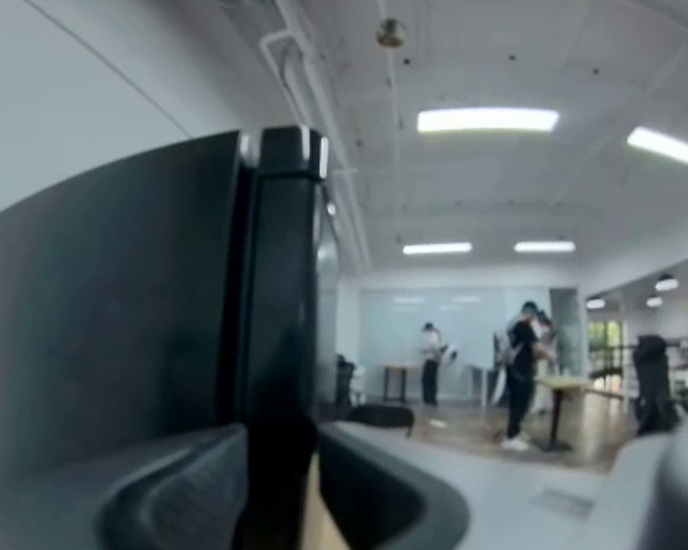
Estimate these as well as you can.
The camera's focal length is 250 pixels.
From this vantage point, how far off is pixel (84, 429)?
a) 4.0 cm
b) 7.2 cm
b

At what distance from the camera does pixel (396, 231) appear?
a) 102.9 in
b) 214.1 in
b

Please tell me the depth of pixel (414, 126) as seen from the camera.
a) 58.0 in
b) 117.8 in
b

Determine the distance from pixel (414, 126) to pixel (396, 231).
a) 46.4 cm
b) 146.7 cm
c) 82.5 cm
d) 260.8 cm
d

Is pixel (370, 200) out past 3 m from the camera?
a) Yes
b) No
a

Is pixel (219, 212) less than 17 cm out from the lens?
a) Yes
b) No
a

